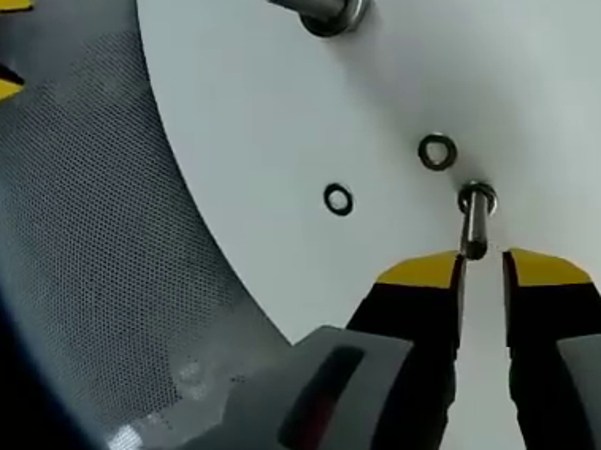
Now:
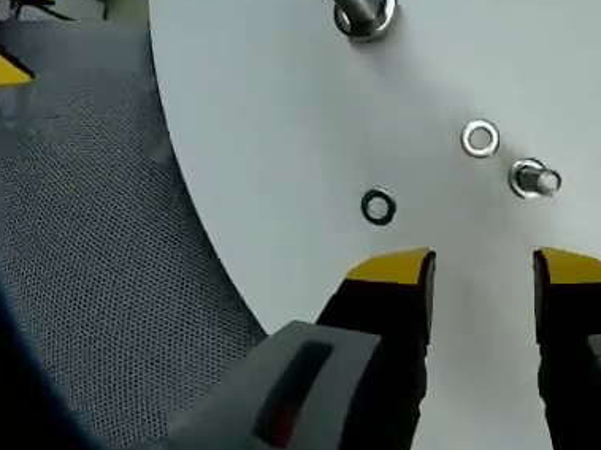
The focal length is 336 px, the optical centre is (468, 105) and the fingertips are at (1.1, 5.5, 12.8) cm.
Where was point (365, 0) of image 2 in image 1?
[325, 3]
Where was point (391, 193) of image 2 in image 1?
[350, 189]
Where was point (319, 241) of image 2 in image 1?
[287, 225]
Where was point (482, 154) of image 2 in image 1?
[438, 166]
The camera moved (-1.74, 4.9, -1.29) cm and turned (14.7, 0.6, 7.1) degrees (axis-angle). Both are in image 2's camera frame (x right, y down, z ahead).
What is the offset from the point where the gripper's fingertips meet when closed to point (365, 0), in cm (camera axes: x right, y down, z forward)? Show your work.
Same point in image 1: (325, 3)
Lens distortion: large, but it has little effect on this depth
Without the rotation = (325, 3) rotated by (-14.7, -0.6, -7.1) degrees = (320, 110)
Shift in y = 110 − 0 = 110 px
Pixels from centre = 110 − 105 = 5 px
Depth = (focal length × move down − pixels from centre × move ahead) / shift = (336 × 4.9 − 5 × (-1.29)) / 110 = (1646.4 − (-6.45)) / 110 = 1652.85 / 110 = 15.0 cm
Right of the camera ≈ -5.0 cm
Down from the camera ≈ -5.0 cm
Offset = (right, down, depth) − fingertips = (-5.0, -5.0, 15.0) − (1.1, 5.5, 12.8) = (-6.1, -10.5, 2.2) cm
Between the fingers? no
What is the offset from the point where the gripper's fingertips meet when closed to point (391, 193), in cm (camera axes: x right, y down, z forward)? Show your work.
Same point in image 1: (350, 189)
Lens distortion: small
Without the rotation = (350, 189) rotated by (-14.7, -0.6, -7.1) degrees = (351, 306)
Shift in y = 306 − 193 = 113 px
Pixels from centre = 306 − 105 = 201 px
Depth = (focal length × move down − pixels from centre × move ahead) / shift = (336 × 4.9 − 201 × (-1.29)) / 113 = (1646.4 − (-259.29)) / 113 = 1905.69 / 113 = 16.9 cm
Right of the camera ≈ -4.0 cm
Down from the camera ≈ 4.7 cm
Offset = (right, down, depth) − fingertips = (-4.0, 4.7, 16.9) − (1.1, 5.5, 12.8) = (-5.1, -0.8, 4.1) cm
Between the fingers? no
